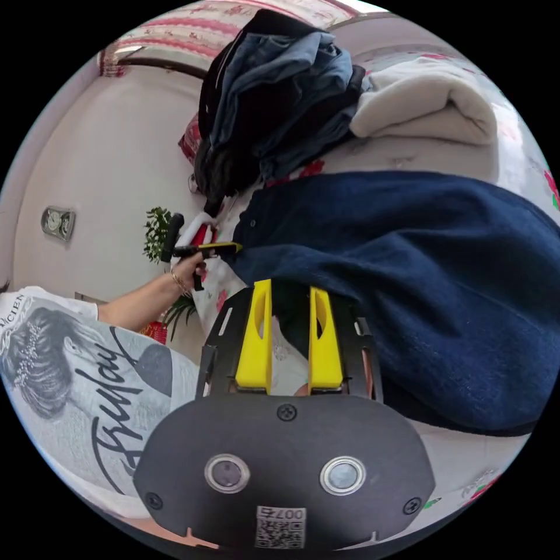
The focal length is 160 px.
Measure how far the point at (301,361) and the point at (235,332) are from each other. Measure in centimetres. Roughly 18.8 cm in a straight line.
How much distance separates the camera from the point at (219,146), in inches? It's about 13.9 in away.
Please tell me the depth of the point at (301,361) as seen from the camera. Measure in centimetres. 23.5 cm, roughly.
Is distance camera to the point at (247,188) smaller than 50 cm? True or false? False.
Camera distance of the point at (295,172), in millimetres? Roughly 416 mm.
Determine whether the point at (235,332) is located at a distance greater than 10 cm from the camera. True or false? False.
